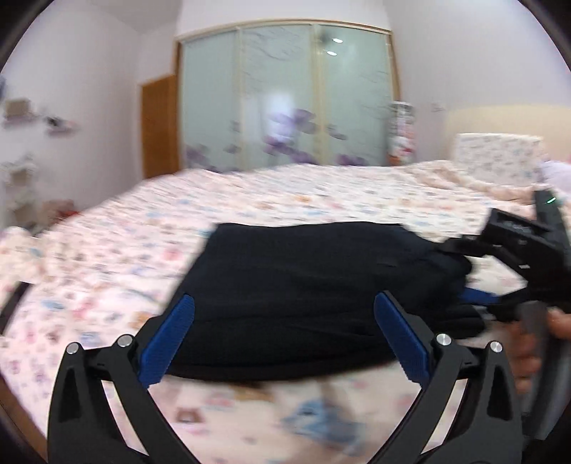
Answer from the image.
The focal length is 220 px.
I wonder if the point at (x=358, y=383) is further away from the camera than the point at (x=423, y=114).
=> no
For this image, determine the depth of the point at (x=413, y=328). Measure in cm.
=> 7.2 centimetres
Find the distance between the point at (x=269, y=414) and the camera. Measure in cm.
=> 10.3 centimetres
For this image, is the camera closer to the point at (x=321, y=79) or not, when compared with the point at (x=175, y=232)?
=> no
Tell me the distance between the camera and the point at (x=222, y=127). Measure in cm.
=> 209.4 centimetres
